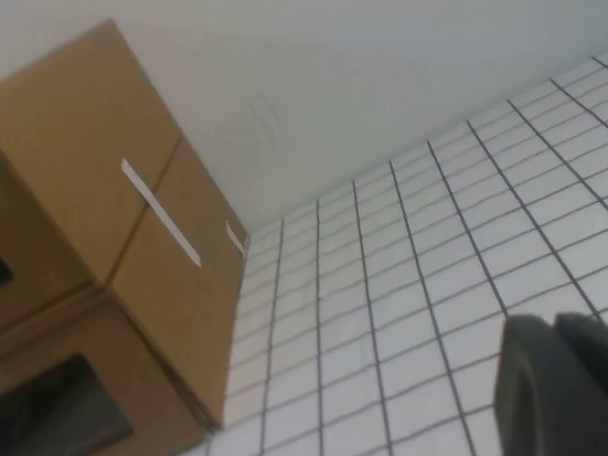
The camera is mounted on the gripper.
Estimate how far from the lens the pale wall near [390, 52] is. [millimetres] 734
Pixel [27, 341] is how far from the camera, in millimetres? 463
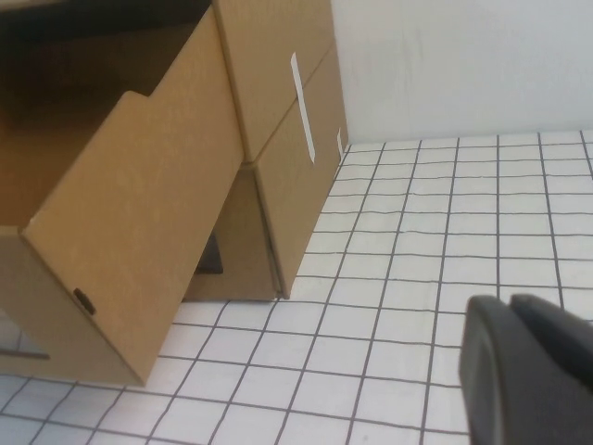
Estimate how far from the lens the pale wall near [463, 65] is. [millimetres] 697
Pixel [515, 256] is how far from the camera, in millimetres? 514
